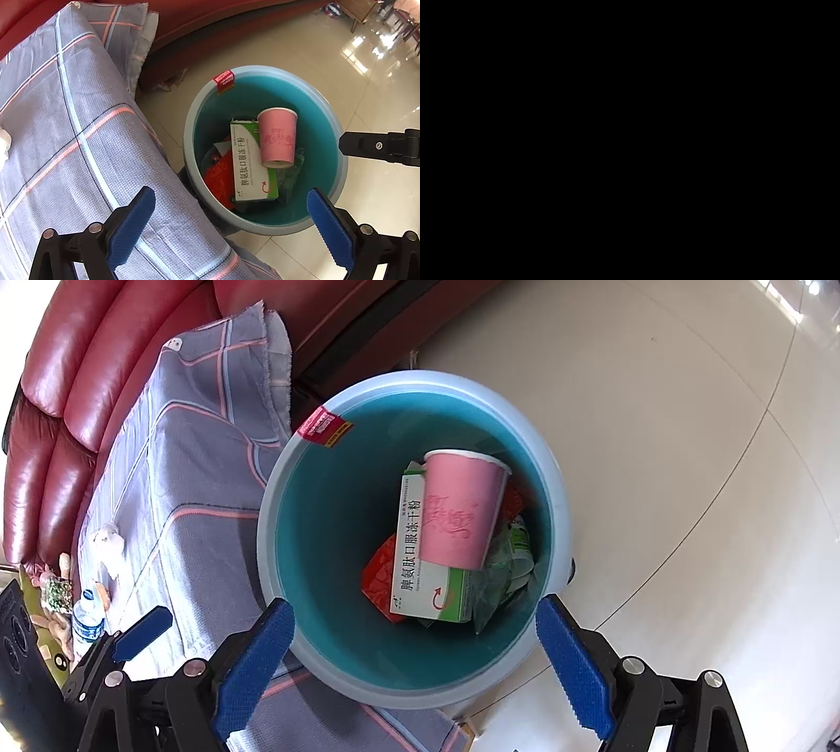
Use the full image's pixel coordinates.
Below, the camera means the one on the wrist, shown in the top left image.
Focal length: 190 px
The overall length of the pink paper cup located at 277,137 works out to 4.0 inches.
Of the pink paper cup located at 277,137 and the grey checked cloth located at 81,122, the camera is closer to the grey checked cloth.
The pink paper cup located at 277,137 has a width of 2.3 inches.
